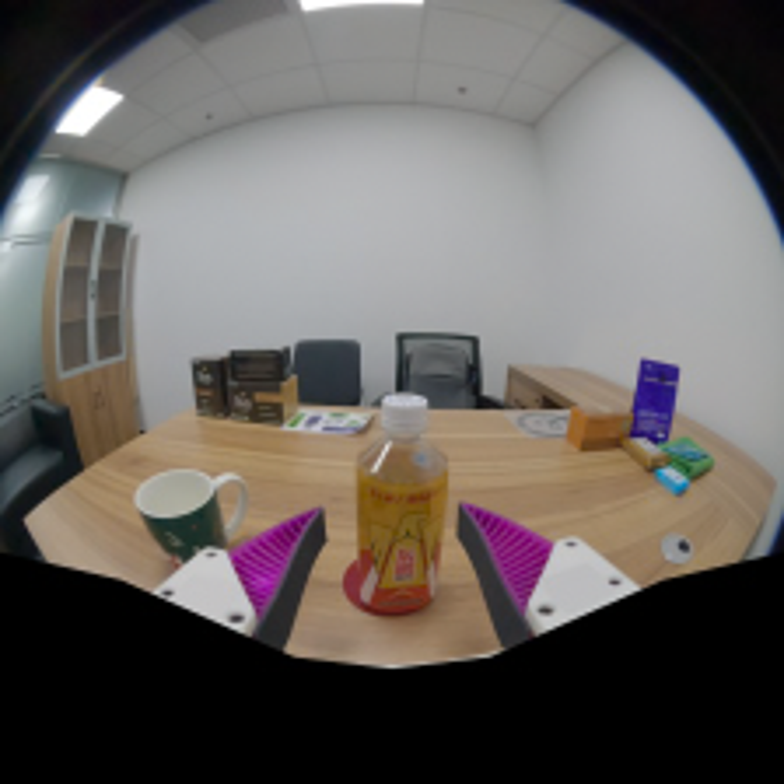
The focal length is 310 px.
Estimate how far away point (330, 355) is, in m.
1.603
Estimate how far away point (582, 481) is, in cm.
41.4
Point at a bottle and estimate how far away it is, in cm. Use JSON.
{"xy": [400, 502], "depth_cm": 16.7}
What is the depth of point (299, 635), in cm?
17.5
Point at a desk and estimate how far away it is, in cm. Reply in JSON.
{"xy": [561, 474], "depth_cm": 44.4}
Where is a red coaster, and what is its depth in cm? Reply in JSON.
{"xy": [351, 586], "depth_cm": 22.9}
